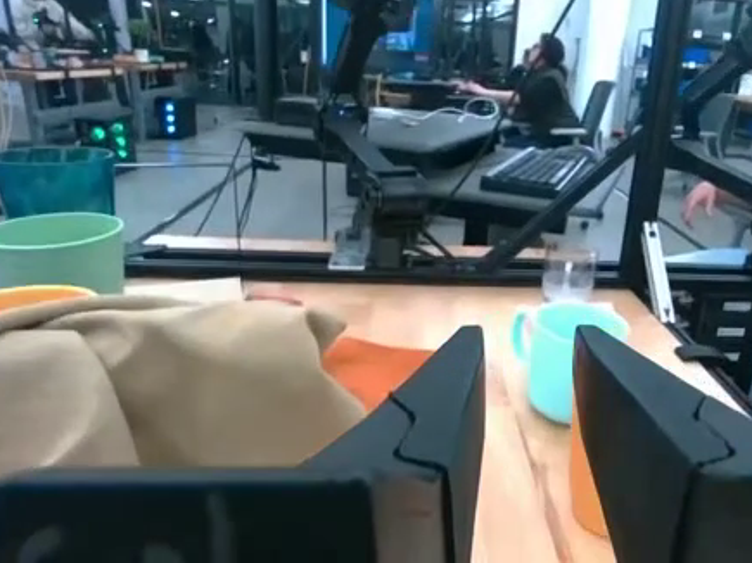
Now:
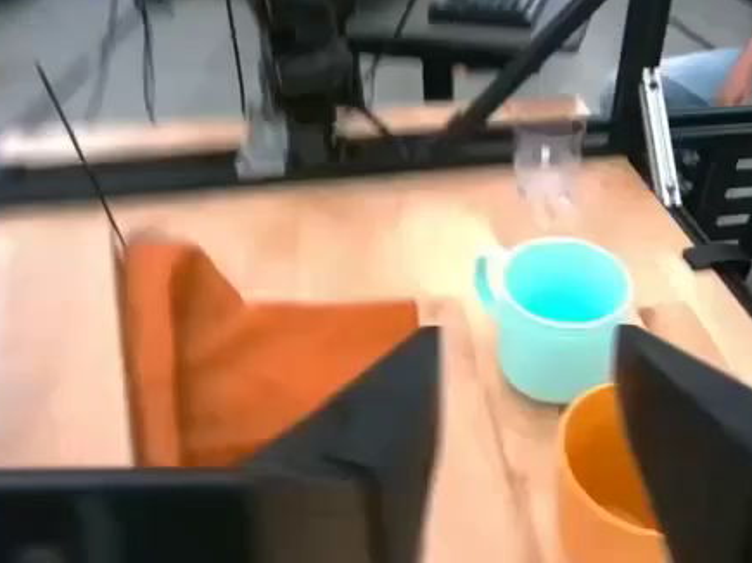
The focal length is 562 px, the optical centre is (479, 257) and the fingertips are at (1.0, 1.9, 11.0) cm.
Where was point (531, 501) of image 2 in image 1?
[548, 480]
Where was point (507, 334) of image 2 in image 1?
[535, 361]
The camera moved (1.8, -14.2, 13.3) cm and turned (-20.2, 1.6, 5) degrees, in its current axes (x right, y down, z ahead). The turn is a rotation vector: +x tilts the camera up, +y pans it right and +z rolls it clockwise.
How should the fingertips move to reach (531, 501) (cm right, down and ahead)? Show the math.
Same point in image 1: (548, 480)
Lens distortion: small
Corrected for the turn = (548, 480) rotated by (20.2, -1.6, -5) degrees = (537, 265)
Parallax in y = 265 - 501 = -236 px
Pixels from centre = 265 - 257 = 8 px
Depth = (focal length * move down - pixels from centre * move ahead) / parallax = (562 * (-14.2) - 8 * 13.3) / (-236) = (-7980.4 - 106.4) / (-236) = -8086.8 / (-236) = 34.3 cm
Right of the camera = (x - centre x) * depth / focal length = (531 - 479) * 34.3 / 562 = 3.2 cm
Down from the camera = (y - centre y) * depth / focal length = (501 - 257) * 34.3 / 562 = 14.9 cm
Offset = (right, down, depth) - fingertips = (3.2, 14.9, 34.3) - (1.0, 1.9, 11.0) = (2.2, 13.0, 23.3) cm
Is that point where the fingertips would close? no
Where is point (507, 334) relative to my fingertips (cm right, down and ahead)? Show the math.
Same point in image 1: (535, 361)
Lens distortion: small
Corrected for the turn = (535, 361) rotated by (20.2, -1.6, -5) degrees = (519, 156)
Parallax in y = 156 - 334 = -178 px
Pixels from centre = 156 - 257 = -101 px
Depth = (focal length * move down - pixels from centre * move ahead) / parallax = (562 * (-14.2) - (-101) * 13.3) / (-178) = (-7980.4 - (-1343.3)) / (-178) = -6637.1 / (-178) = 37.3 cm
Right of the camera = (x - centre x) * depth / focal length = (507 - 479) * 37.3 / 562 = 1.9 cm
Down from the camera = (y - centre y) * depth / focal length = (334 - 257) * 37.3 / 562 = 5.1 cm
Offset = (right, down, depth) - fingertips = (1.9, 5.1, 37.3) - (1.0, 1.9, 11.0) = (0.9, 3.2, 26.3) cm
Is that point where the fingertips would close? no
